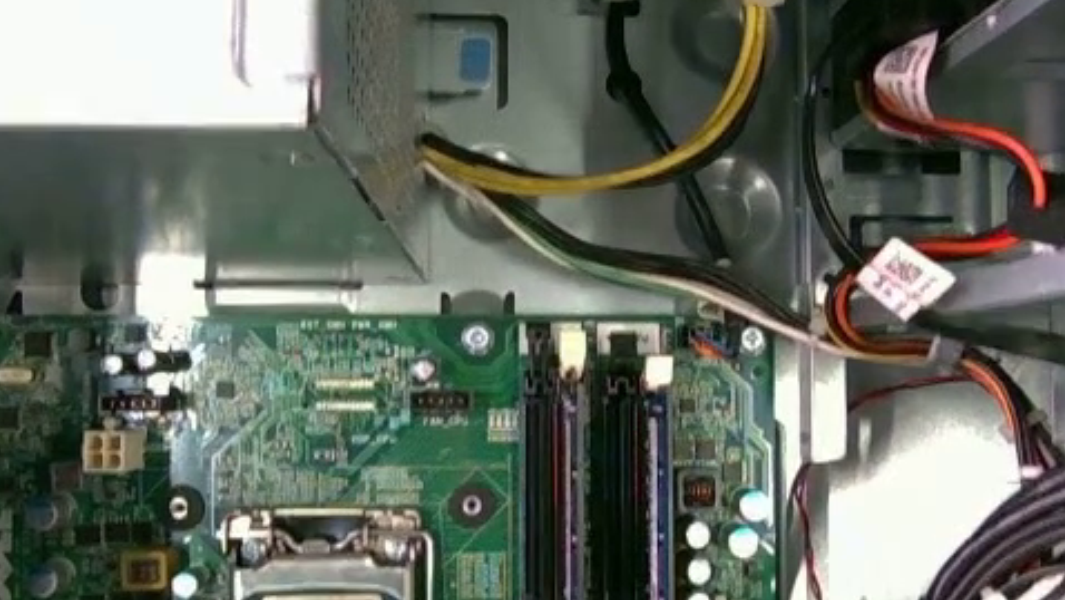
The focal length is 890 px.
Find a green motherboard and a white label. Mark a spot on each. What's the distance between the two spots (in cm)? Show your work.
Green motherboard: at (199, 569), depth ≈ 22.4 cm
White label: at (903, 277), depth ≈ 16.2 cm
Offset across the image ≈ 16.8 cm
Depth offset = 22.4 − 16.2 = 6.2 cm
Distance = √(offset across the image² + depth offset²) = √(16.8² + 6.2²) = 17.9 cm
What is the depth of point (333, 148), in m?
0.100
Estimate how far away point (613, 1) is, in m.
0.242
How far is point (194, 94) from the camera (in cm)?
8.9
